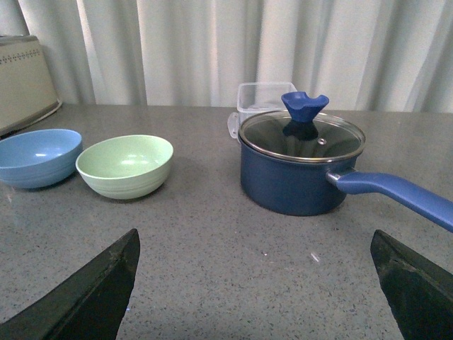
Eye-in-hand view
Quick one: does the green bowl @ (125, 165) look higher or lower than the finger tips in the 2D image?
higher
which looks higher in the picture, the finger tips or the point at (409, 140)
the point at (409, 140)
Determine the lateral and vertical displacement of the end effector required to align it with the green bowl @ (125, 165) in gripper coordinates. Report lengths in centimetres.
17.4 centimetres left; 14.8 centimetres down
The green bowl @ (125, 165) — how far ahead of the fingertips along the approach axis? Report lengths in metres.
around 0.327 metres
